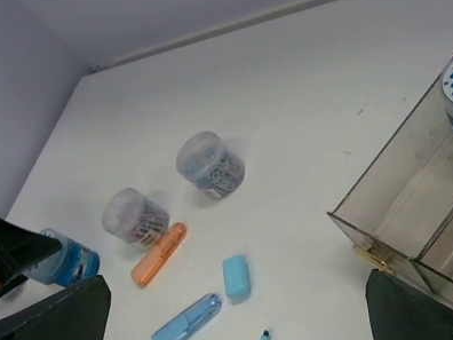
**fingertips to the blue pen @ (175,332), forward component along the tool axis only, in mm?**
About 124 millimetres.

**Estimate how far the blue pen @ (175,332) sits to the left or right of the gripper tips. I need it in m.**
0.070 metres to the left.

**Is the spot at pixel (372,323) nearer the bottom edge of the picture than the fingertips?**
Yes.

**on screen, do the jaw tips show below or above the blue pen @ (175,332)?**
Above.

